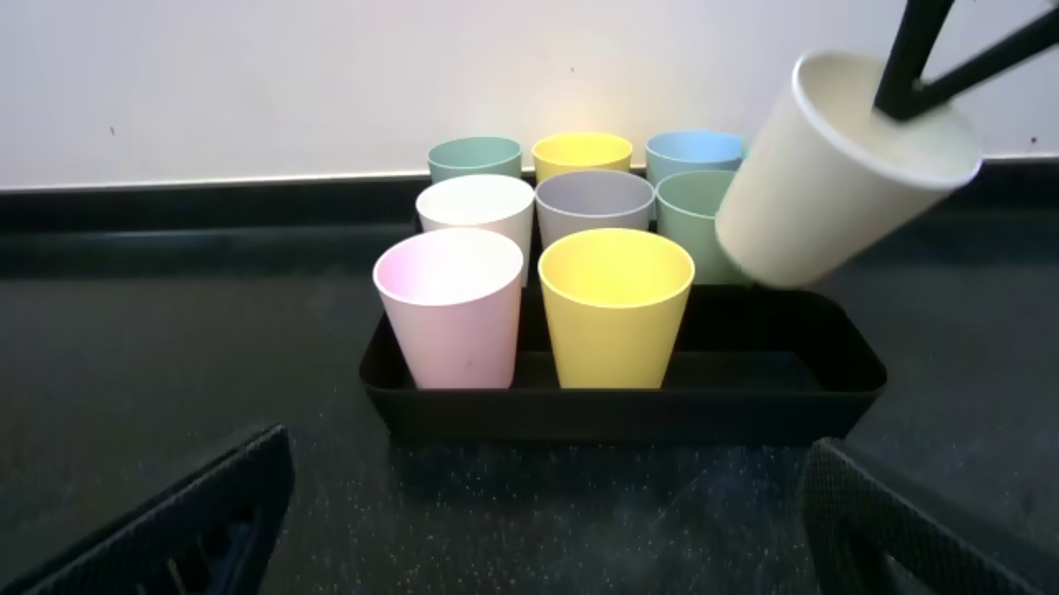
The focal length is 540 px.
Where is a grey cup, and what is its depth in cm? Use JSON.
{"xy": [589, 199], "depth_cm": 35.8}
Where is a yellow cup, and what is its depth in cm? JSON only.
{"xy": [616, 271], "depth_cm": 28.6}
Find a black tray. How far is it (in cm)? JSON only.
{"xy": [778, 372], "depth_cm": 31.2}
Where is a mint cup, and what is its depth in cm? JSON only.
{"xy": [692, 190], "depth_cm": 34.2}
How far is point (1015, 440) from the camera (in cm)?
26.5
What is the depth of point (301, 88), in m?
0.447
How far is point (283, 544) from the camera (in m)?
0.242
